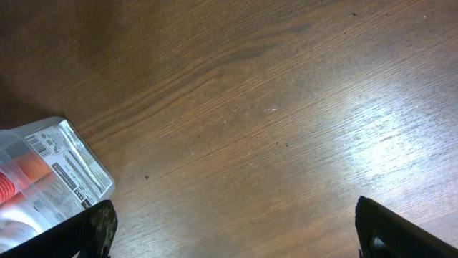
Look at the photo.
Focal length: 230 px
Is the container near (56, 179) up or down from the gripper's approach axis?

Down

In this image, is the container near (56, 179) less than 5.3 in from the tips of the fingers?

No

